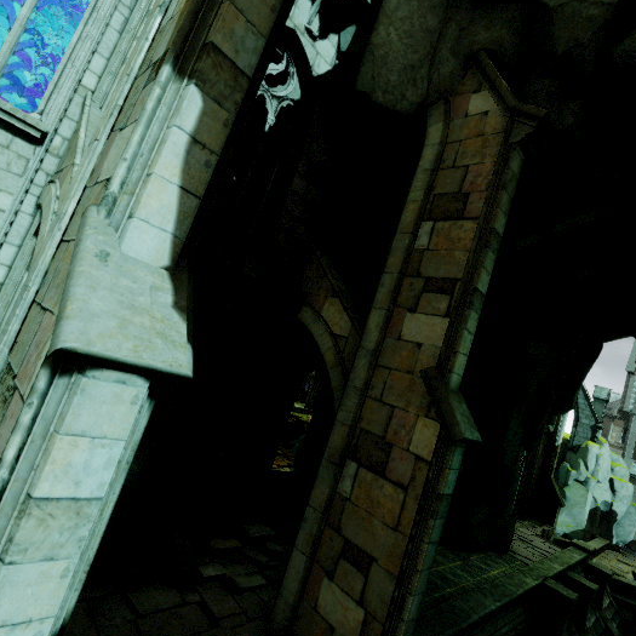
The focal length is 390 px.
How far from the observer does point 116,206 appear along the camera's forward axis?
327 centimetres

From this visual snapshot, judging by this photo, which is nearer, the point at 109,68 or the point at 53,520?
the point at 53,520

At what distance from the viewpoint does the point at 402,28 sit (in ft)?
31.0

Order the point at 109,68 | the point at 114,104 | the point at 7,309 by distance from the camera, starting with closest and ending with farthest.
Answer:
the point at 114,104
the point at 7,309
the point at 109,68

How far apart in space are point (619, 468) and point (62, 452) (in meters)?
42.9

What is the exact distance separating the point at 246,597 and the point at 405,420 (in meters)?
5.36

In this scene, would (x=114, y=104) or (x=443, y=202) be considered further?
(x=443, y=202)

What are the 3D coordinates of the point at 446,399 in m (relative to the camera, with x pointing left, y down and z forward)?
(-2.30, 1.43, 6.73)

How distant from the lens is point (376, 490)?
726cm

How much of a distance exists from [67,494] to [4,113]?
7142 mm

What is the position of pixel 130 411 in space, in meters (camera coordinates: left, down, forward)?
(1.39, 0.70, 3.01)

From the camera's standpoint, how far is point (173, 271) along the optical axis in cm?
351

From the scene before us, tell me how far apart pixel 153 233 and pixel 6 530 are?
2286 millimetres

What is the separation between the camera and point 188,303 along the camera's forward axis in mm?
3438

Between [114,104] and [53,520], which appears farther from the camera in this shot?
[114,104]

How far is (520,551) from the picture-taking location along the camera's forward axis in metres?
17.4

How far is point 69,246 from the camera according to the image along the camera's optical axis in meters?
3.95

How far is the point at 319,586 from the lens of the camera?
747cm

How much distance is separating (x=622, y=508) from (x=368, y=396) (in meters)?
37.2

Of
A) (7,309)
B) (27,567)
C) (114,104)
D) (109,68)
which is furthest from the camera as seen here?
(109,68)

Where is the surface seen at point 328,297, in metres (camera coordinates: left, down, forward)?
(-0.33, -0.53, 9.93)

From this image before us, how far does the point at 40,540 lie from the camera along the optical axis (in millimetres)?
2756

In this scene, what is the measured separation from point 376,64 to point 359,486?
32.1 ft
